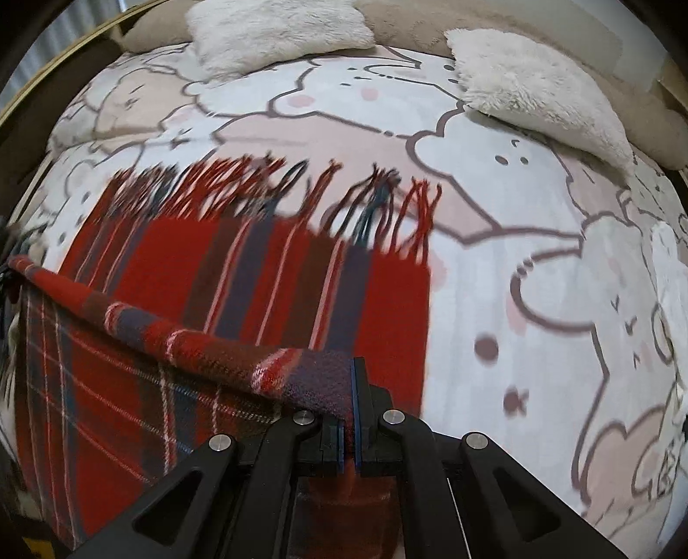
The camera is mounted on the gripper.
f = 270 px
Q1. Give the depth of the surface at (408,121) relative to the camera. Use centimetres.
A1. About 30.3 cm from the camera.

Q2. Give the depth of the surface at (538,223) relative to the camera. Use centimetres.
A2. About 23.2 cm from the camera.

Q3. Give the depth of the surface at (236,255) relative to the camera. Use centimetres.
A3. About 21.7 cm from the camera.

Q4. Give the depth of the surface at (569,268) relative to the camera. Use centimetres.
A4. About 20.8 cm from the camera.

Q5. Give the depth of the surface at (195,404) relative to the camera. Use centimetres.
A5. About 13.3 cm from the camera.

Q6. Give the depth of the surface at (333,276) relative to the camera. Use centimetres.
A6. About 20.9 cm from the camera.

